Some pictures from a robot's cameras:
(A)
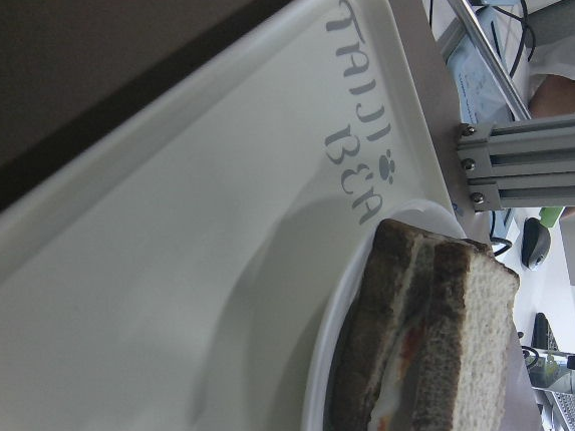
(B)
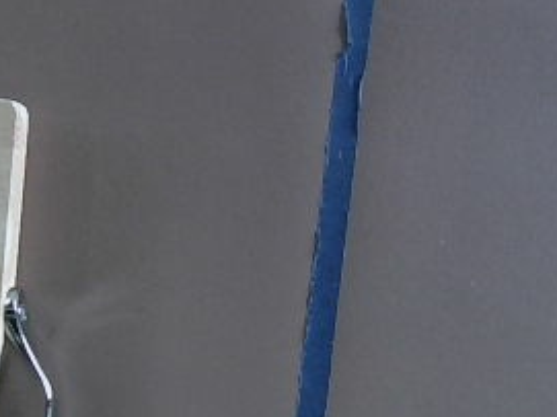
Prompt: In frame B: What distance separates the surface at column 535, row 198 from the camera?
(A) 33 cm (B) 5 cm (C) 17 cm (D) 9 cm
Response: (A)

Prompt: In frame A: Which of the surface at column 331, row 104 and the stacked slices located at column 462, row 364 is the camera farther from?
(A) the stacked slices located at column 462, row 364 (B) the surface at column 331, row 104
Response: (B)

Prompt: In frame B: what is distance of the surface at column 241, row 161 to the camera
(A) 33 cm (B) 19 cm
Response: (A)

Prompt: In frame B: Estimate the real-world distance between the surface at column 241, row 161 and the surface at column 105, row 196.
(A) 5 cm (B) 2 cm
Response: (A)

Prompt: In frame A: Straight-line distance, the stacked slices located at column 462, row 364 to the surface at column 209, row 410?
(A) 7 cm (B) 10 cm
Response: (B)

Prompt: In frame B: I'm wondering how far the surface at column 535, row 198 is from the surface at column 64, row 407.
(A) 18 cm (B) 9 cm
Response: (A)

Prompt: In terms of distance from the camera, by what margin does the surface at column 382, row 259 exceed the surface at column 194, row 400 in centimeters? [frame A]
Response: 5 cm.

